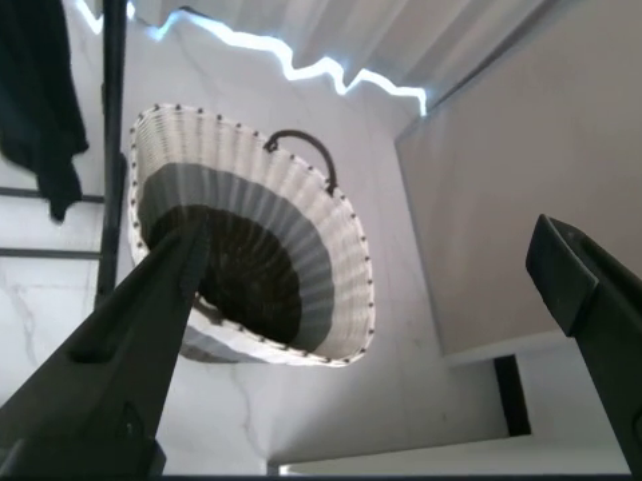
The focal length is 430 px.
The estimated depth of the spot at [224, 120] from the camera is 75 centimetres.
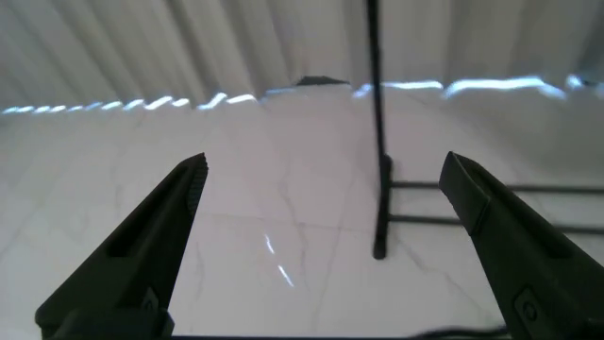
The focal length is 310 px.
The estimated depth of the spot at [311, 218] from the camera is 100 centimetres.
